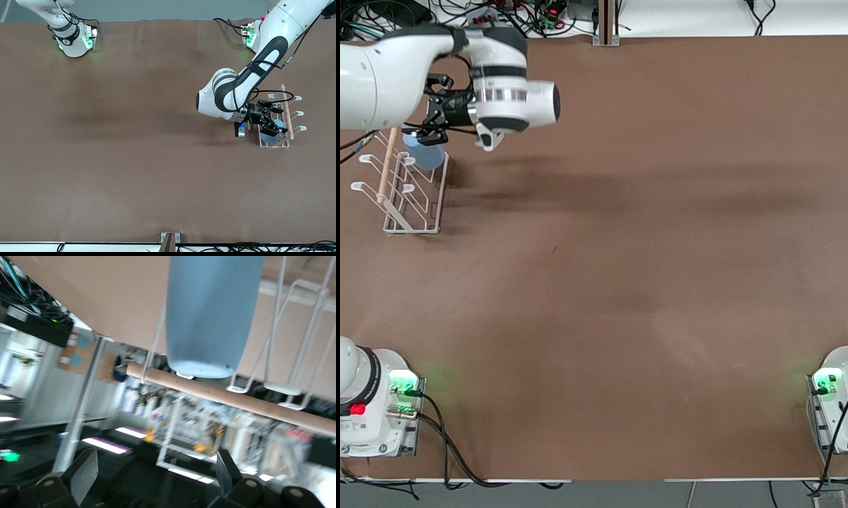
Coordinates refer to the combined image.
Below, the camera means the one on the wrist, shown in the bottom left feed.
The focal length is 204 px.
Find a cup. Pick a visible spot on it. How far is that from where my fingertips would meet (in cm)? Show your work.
Where the fingertips would meet: pixel (156, 461), depth ≈ 16.4 cm
Cup: pixel (210, 314), depth ≈ 12.8 cm
Ahead = object depth - fingertip depth = 12.8 - 16.4 = -3.6 cm
Right of the fingertips ≈ 3.6 cm
Down from the fingertips ≈ -10.7 cm
Straight-line distance = √(ahead² + right² + down²) = √((-3.6)² + 3.6² + (-10.7)²) = 11.8 cm
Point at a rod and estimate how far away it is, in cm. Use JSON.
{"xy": [241, 402], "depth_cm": 19.0}
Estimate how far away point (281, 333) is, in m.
0.408
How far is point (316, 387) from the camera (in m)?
0.715
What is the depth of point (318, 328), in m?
0.351
